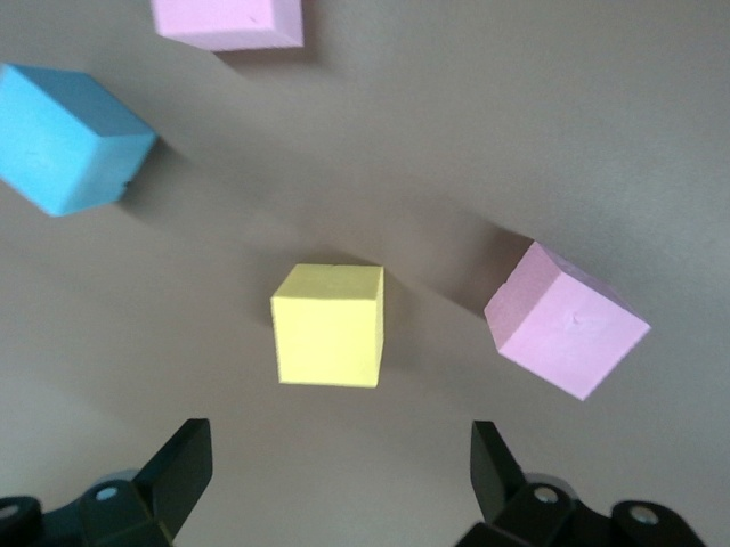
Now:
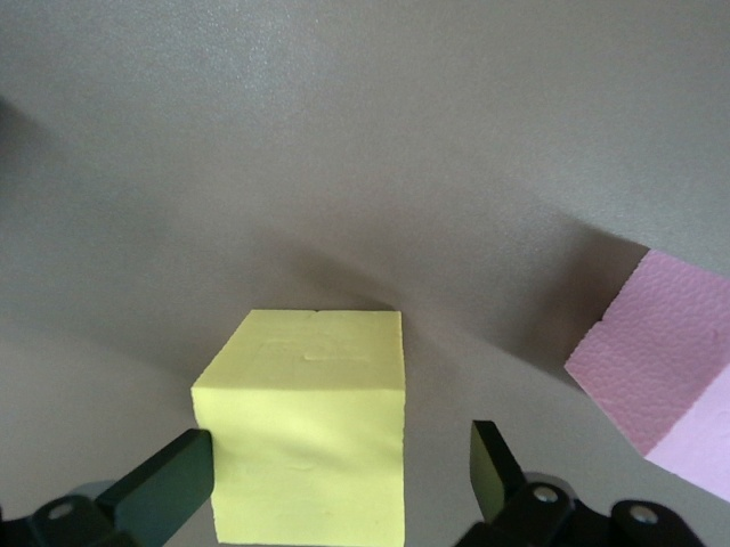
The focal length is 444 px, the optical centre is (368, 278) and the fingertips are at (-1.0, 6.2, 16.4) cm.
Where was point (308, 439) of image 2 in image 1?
[325, 327]
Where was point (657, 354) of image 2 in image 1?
[518, 300]
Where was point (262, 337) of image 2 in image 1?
[305, 277]
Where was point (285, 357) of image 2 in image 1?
[317, 286]
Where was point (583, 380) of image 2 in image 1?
[488, 316]
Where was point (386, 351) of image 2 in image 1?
[370, 284]
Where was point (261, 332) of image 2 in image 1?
[304, 274]
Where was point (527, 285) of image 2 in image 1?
[460, 259]
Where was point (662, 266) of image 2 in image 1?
[535, 251]
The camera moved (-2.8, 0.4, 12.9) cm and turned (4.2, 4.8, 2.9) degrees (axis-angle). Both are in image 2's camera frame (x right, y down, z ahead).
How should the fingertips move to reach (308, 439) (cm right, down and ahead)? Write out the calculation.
Match in image 1: (325, 327)
Lens distortion: small
Corrected for the turn = (325, 327) rotated by (-4.2, -4.8, -2.9) degrees = (290, 364)
Parallax in y = 364 - 439 = -75 px
Pixels from centre = 364 - 278 = 86 px
Depth = (focal length * move down - pixels from centre * move ahead) / parallax = (444 * 0.4 - 86 * 12.9) / (-75) = (177.6 - 1109.4) / (-75) = -931.8 / (-75) = 12.4 cm
Right of the camera = (x - centre x) * depth / focal length = (308 - 368) * 12.4 / 444 = -1.7 cm
Down from the camera = (y - centre y) * depth / focal length = (439 - 278) * 12.4 / 444 = 4.5 cm
From the fingertips = (right, down, depth) - fingertips = (-1.7, 4.5, 12.4) - (-1.0, 6.2, 16.4) = (-0.7, -1.7, -4.0) cm
Between the fingers? no
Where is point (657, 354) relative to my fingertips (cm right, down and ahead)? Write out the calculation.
Match in image 1: (518, 300)
Lens distortion: small
Corrected for the turn = (518, 300) rotated by (-4.2, -4.8, -2.9) degrees = (480, 325)
Parallax in x = 480 - 657 = -177 px
Pixels from centre = 480 - 368 = 112 px
Depth = (focal length * move right - pixels from centre * move ahead) / parallax = (444 * (-2.8) - 112 * 12.9) / (-177) = (-1243.2 - 1444.8) / (-177) = -2688 / (-177) = 15.2 cm
Right of the camera ≈ 10.1 cm
Down from the camera ≈ 2.6 cm
From the fingertips = (right, down, depth) - fingertips = (10.1, 2.6, 15.2) - (-1.0, 6.2, 16.4) = (11.1, -3.6, -1.2) cm
Between the fingers? no
